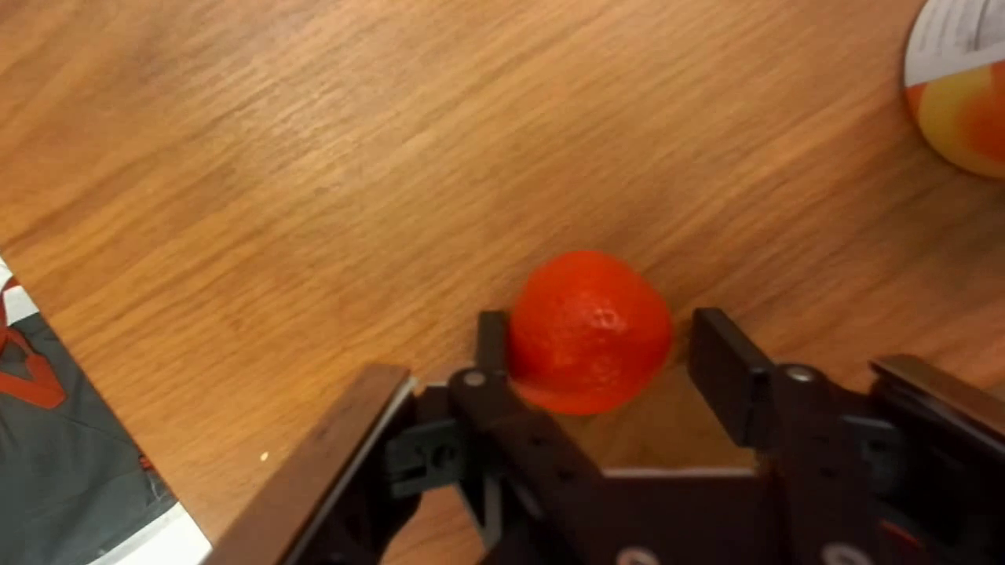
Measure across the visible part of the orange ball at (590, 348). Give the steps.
Real span ~ 4.6 cm
Edges: (590, 251), (590, 414)
Span in the image = 414 - 251 = 163 px
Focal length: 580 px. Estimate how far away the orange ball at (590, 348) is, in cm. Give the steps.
Distance from the camera = focal length * real span / span in the image = 580 * 4.6 / 163 = 16.4 cm
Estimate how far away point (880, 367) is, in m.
0.127
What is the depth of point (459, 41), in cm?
16.9
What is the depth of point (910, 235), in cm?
17.6
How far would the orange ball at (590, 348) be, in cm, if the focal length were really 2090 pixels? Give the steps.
Distance from the camera = focal length * real span / span in the image = 2090 * 4.6 / 163 = 59.0 cm
